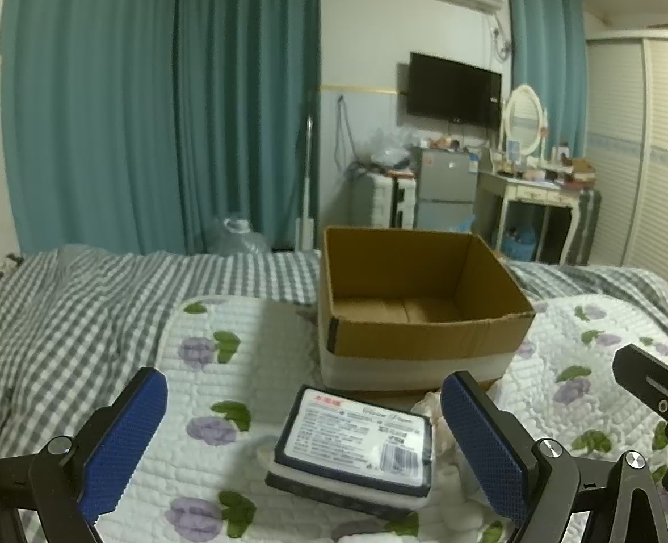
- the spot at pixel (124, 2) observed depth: 0.95 m
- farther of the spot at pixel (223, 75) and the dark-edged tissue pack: the spot at pixel (223, 75)
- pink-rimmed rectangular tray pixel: no pink-rimmed rectangular tray visible
